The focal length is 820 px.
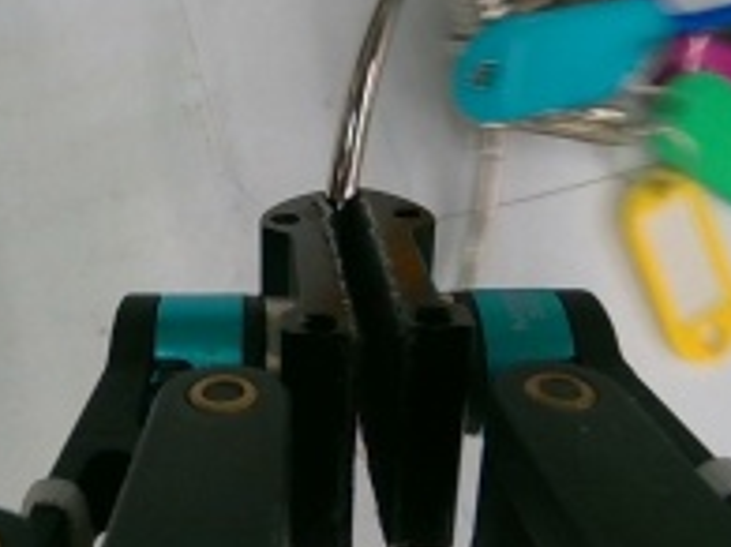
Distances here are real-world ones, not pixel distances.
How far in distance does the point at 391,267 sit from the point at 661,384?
0.130 m

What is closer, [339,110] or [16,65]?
[16,65]

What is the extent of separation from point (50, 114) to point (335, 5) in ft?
0.207

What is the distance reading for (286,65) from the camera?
16.7cm

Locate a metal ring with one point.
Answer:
[372,65]

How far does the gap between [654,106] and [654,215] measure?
0.092ft

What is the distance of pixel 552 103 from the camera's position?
0.568ft

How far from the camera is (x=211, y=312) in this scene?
0.088m

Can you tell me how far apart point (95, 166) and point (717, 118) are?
131 millimetres

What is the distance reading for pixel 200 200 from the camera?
0.165 m

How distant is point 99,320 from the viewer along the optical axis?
16.1 cm

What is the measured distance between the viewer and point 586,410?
0.233 feet

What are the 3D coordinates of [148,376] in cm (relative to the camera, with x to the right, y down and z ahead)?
(-2.3, 1.1, 8.3)

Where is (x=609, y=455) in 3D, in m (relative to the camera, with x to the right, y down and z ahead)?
(0.018, 0.014, 0.066)

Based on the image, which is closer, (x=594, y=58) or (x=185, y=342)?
(x=185, y=342)

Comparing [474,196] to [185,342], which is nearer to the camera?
[185,342]

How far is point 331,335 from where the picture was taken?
0.267 feet

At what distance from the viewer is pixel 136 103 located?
0.521ft
